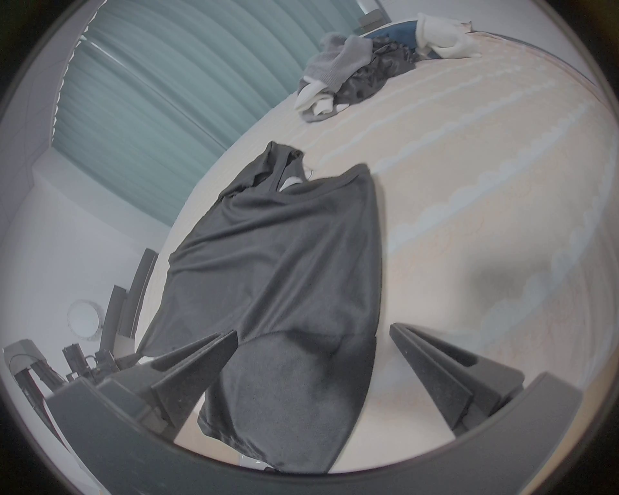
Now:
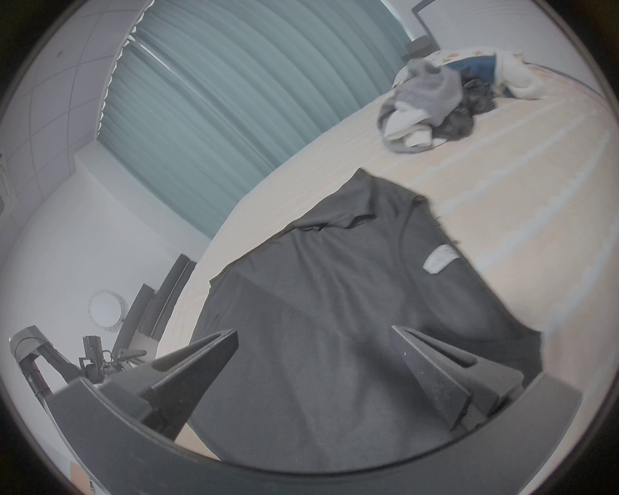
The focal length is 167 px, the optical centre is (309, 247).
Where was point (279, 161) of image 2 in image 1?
[231, 141]
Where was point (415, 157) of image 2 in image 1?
[320, 123]
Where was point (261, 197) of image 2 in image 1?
[211, 179]
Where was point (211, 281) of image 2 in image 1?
[169, 261]
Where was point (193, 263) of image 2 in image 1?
[157, 254]
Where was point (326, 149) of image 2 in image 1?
[266, 125]
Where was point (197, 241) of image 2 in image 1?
[159, 232]
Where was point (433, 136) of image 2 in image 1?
[335, 103]
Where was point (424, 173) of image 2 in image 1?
[319, 136]
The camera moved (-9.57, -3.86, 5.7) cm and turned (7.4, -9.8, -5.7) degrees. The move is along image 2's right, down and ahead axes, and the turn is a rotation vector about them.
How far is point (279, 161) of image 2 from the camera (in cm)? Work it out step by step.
Same point in image 1: (231, 141)
Lens distortion: too large to triangulate
Depth by eye ≈ 153.6 cm
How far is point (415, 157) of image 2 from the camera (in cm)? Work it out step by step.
Same point in image 1: (320, 123)
Lens distortion: too large to triangulate
Depth by eye ≈ 24.5 cm
